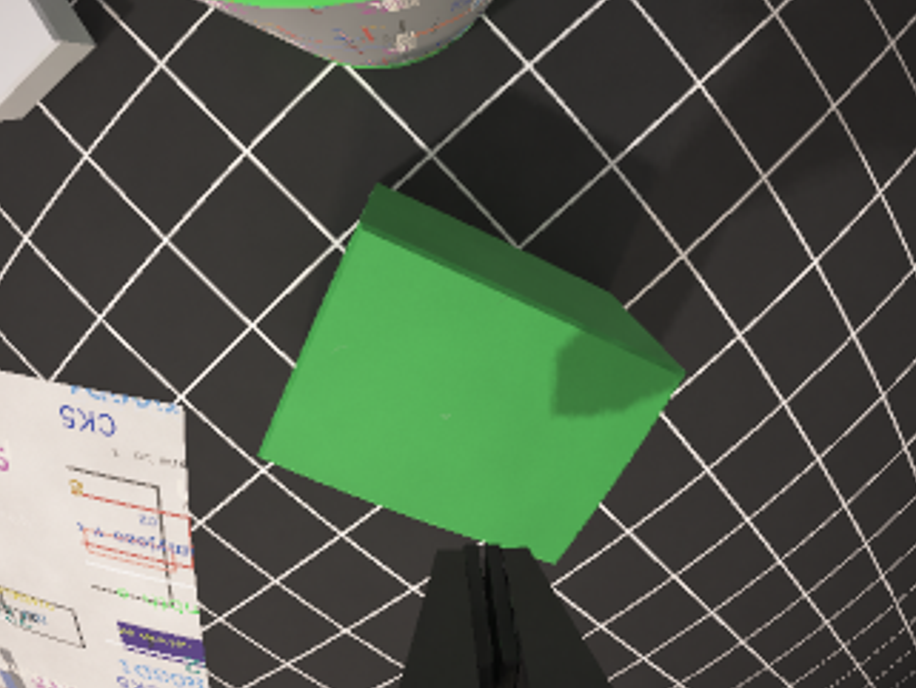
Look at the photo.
left or right from the fingertips to the sheet of paper seen at (29, 552): Left
distance, fingertips to the block seen at (469, 383): 4.2 cm
fingertips → the surface at (252, 121): 13.5 cm
planar end effector move to the surface at (706, 598): 11.6 cm to the right; 11.9 cm down
remaining end effector advance to the sheet of paper seen at (29, 552): 10.0 cm
Vertical end effector aim correction toward the sheet of paper seen at (29, 552) (wrist cam): Down
